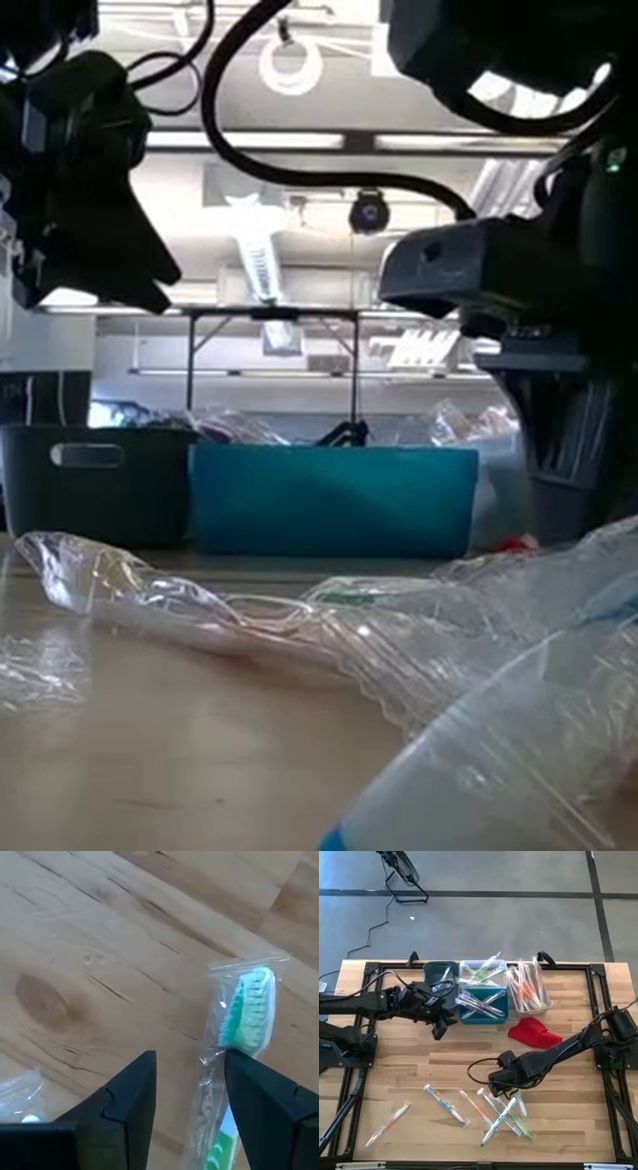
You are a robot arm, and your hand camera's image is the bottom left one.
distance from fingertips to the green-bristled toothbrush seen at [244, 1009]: 0.026 m.
